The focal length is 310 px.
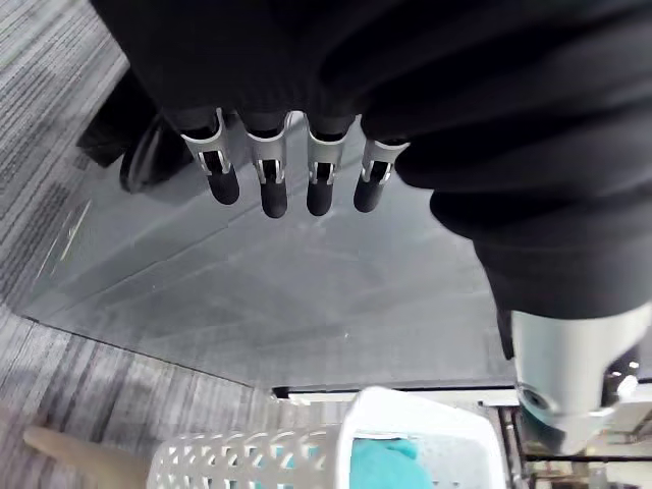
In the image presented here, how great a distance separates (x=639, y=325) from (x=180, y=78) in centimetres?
14.2

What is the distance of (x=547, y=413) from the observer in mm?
144

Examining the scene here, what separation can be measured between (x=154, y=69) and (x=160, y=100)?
0.011m

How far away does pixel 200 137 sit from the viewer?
11.5 centimetres

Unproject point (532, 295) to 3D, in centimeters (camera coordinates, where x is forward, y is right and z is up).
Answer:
(9.1, 5.9, -1.2)

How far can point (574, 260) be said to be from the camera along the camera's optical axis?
74 mm

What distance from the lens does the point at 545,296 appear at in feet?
0.290

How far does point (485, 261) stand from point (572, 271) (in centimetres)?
2.0

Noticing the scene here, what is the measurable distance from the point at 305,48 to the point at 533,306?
3.71 inches

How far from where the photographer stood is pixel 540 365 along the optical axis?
0.121 m

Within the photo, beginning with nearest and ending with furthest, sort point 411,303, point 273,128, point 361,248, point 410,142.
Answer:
point 410,142 → point 273,128 → point 361,248 → point 411,303

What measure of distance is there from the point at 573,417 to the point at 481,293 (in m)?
0.158

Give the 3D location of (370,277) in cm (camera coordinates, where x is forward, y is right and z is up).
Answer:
(28.6, 3.4, -2.2)

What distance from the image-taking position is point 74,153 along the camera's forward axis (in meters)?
0.640

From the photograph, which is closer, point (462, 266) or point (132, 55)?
point (132, 55)

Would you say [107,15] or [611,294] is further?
[611,294]

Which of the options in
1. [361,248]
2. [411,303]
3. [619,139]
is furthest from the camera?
[411,303]

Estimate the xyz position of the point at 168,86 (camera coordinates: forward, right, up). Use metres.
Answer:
(0.072, -0.039, 0.039)

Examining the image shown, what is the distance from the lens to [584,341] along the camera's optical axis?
10.1 cm

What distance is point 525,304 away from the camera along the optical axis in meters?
0.095

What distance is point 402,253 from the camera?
24.9cm

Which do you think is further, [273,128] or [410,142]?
[273,128]

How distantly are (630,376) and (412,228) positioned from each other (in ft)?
0.459
